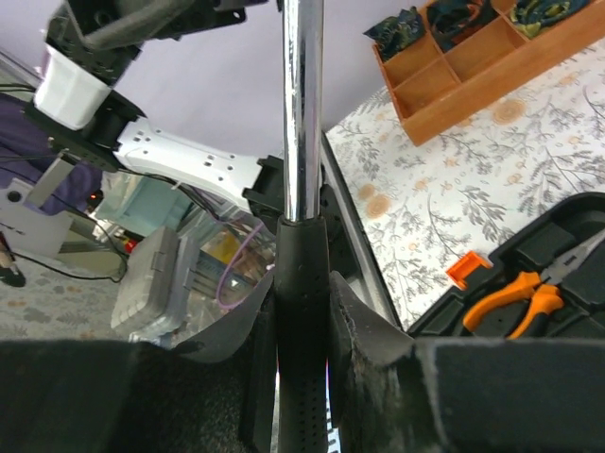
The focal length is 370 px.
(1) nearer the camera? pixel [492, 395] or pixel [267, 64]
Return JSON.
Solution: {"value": "pixel [492, 395]"}
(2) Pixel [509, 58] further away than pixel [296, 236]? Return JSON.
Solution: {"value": true}
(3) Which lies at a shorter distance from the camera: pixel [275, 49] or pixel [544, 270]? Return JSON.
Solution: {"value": "pixel [544, 270]"}
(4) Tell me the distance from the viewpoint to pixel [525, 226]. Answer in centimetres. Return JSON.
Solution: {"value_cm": 33.9}
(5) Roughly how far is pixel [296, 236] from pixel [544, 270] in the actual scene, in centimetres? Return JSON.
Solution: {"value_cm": 30.3}
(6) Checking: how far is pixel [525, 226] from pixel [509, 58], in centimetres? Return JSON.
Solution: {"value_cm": 23.0}
